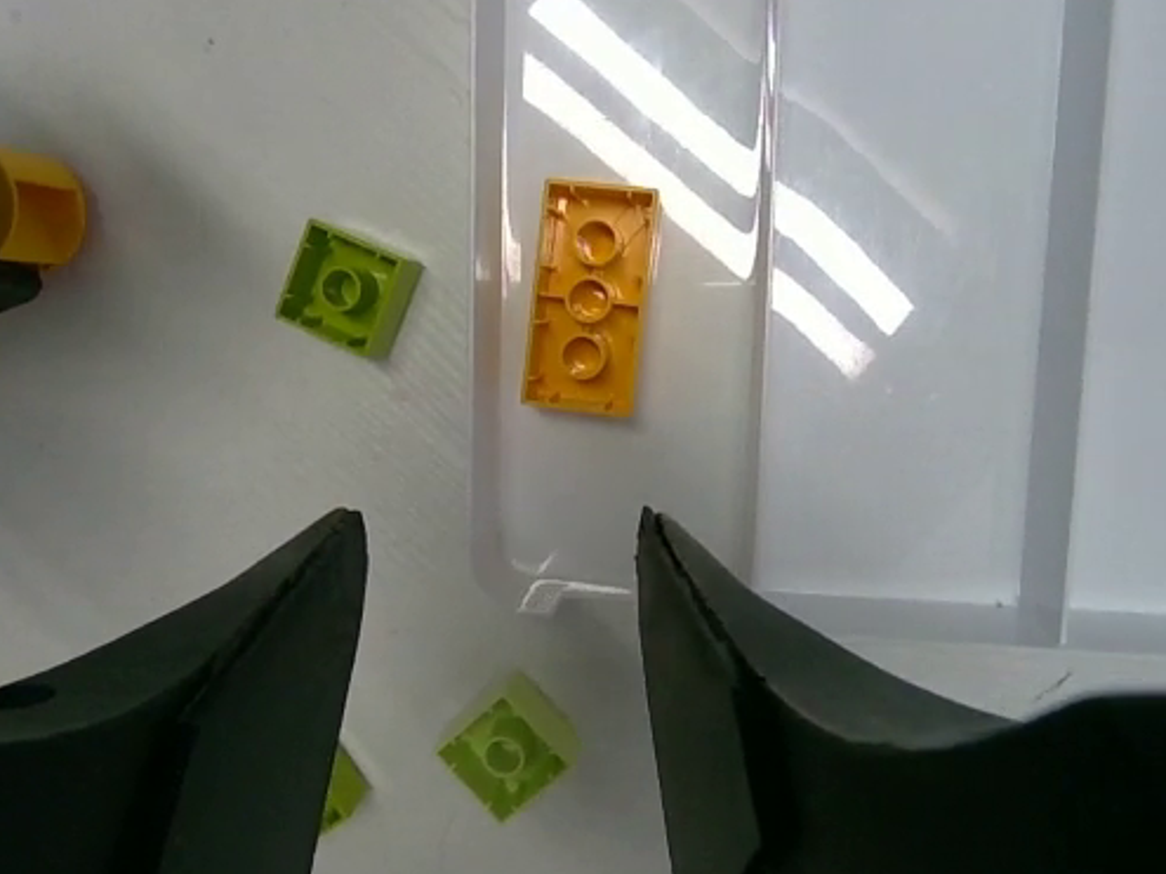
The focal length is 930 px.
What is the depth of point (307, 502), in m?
0.305
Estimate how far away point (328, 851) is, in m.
0.318
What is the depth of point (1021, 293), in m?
0.260
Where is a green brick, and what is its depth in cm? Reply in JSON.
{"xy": [354, 780], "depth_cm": 31.0}
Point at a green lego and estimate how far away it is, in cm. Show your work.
Location: (347, 288)
Endpoints: (292, 269), (403, 313)
Span in the image = √((403 − 292)² + (313 − 269)²) = 119 px
True span ≈ 3.6 cm
Depth = focal length × true span / span in the image = 930 × 3.6 / 119 = 28.1 cm
